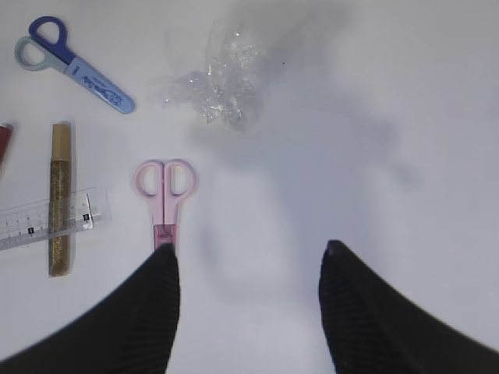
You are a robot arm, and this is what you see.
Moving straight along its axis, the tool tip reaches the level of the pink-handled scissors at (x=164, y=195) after 0.191 m.
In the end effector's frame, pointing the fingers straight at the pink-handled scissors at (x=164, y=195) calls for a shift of 0.067 m to the left and 0.080 m down.
